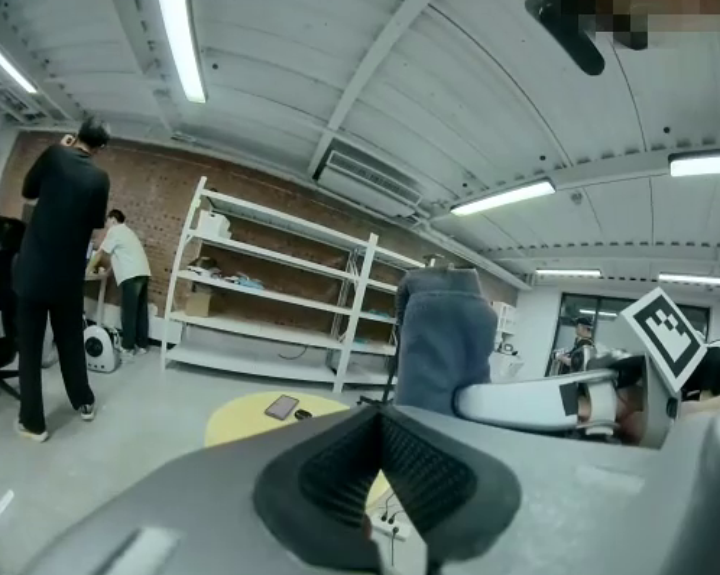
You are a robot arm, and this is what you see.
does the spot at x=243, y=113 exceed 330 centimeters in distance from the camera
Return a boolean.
false
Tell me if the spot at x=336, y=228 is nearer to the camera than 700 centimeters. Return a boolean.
true
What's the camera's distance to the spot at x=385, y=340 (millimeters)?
3260 millimeters
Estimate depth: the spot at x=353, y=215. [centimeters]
306.6 centimeters
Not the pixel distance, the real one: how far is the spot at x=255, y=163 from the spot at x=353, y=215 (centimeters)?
147.0 centimeters
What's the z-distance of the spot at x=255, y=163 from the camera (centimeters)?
243.4 centimeters
